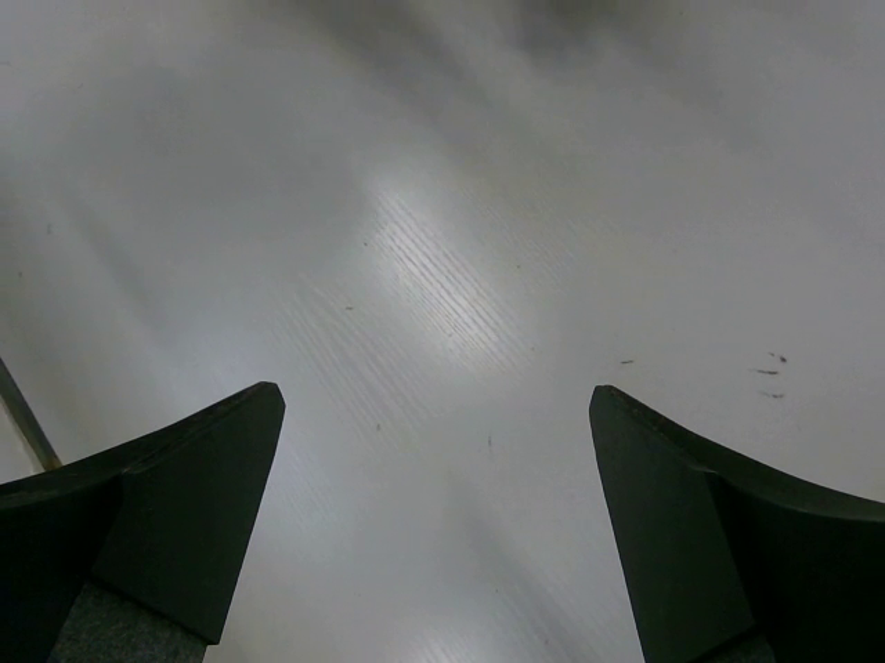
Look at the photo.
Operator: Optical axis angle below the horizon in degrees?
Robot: 76
